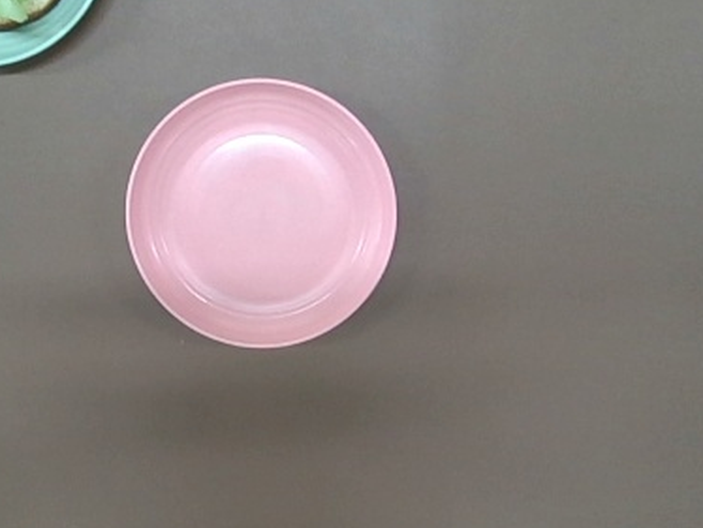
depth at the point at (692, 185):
58.5 cm
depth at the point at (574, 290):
59.0 cm
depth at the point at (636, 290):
59.5 cm
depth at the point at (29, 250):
54.3 cm
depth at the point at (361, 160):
54.1 cm
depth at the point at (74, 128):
53.2 cm
